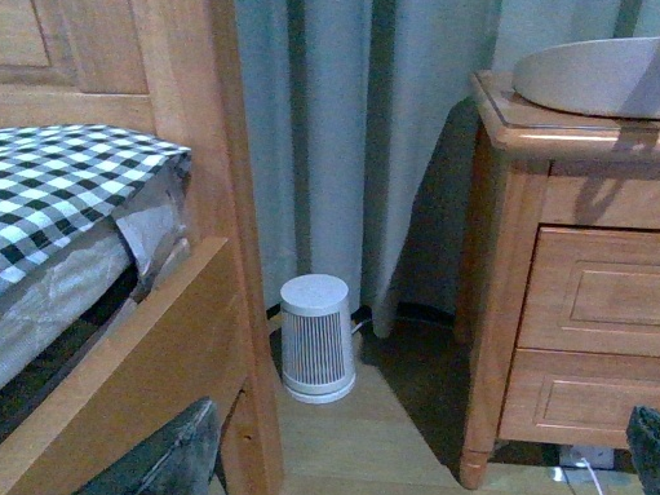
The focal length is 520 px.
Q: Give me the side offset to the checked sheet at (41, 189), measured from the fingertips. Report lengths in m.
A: Left: 0.209 m.
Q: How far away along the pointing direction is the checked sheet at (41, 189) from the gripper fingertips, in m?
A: 0.224 m.
